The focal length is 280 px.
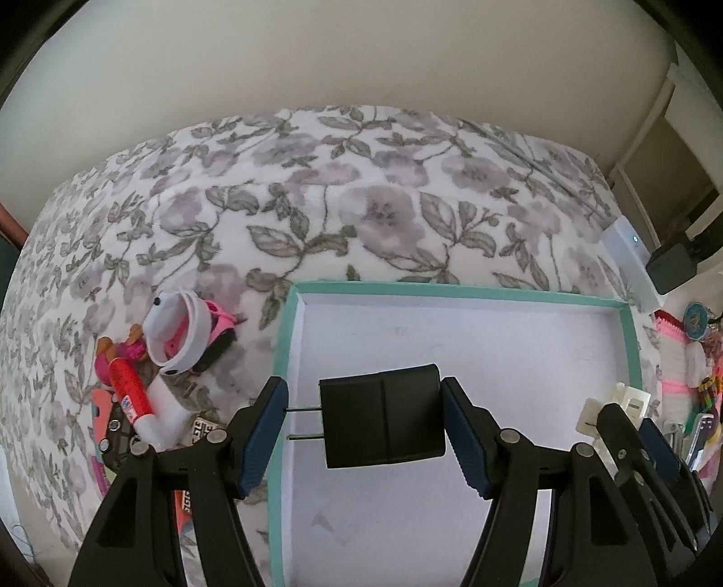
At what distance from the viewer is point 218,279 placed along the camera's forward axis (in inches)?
8.27

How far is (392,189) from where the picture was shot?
0.222m

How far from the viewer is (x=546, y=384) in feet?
0.562

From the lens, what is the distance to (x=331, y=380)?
10.5cm

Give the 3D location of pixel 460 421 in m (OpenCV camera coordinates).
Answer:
(0.033, 0.037, 0.082)

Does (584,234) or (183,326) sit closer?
(183,326)

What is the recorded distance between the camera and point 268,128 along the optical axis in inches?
11.25

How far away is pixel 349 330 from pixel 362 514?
0.129 m

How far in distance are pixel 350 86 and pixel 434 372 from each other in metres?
0.392

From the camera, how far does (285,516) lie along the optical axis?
14.2 centimetres

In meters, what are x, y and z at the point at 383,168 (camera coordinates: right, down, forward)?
(0.023, -0.141, 0.249)

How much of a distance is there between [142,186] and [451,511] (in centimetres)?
49.5

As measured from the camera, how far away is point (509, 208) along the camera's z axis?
231 millimetres

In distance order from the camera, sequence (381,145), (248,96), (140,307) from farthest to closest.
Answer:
(248,96)
(381,145)
(140,307)

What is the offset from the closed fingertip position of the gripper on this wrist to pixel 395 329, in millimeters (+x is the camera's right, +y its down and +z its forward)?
(24, -21, 59)

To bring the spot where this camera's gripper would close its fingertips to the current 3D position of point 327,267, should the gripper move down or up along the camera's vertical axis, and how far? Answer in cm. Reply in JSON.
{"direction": "up", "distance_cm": 6.7}

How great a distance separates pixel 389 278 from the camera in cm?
20.7

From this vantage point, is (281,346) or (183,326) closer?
(281,346)

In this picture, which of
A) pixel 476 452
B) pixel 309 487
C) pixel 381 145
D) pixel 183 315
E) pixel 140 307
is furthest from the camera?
pixel 381 145

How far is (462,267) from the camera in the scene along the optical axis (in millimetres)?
210

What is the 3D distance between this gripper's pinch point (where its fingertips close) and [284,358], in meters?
0.057

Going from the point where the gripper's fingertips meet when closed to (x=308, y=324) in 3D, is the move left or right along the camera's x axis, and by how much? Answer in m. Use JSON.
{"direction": "left", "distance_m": 0.036}

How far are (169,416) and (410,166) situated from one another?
301 mm

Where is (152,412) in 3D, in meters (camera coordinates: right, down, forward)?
(-0.140, 0.069, 0.139)

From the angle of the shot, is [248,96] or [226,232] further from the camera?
[248,96]

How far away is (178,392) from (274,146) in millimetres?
273
